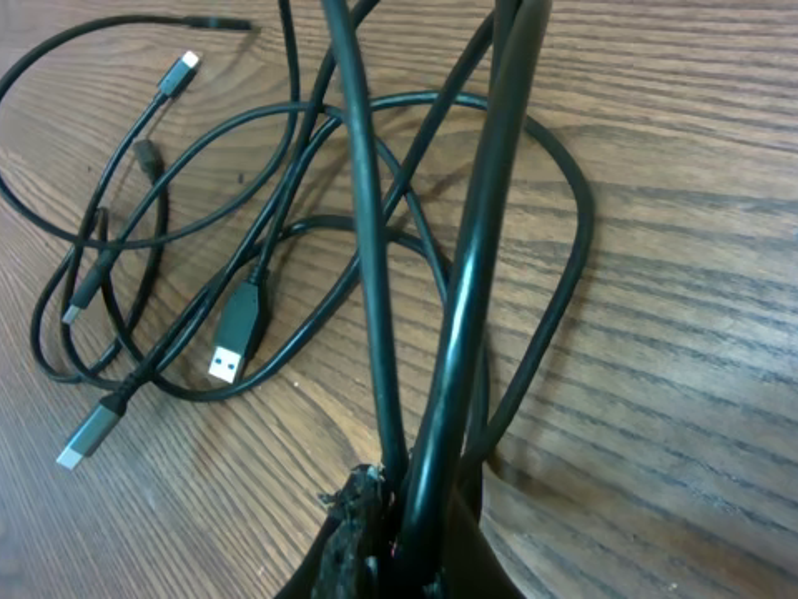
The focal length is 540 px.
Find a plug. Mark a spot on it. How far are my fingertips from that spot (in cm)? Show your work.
Where the fingertips would meet: at (415, 495), depth: about 9.5 cm
Plug: at (245, 315), depth: about 21.7 cm
Forward = object depth - fingertip depth = 21.7 - 9.5 = 12.2 cm
Right of the fingertips: about -6.9 cm
Down from the fingertips: about -2.7 cm
Total distance = sqrt(forward^2 + right^2 + down^2) = sqrt(12.2^2 + (-6.9)^2 + (-2.7)^2) = 14.3 cm
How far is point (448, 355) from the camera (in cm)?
6.8
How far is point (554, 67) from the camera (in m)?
0.184
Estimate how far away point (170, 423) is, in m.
0.238
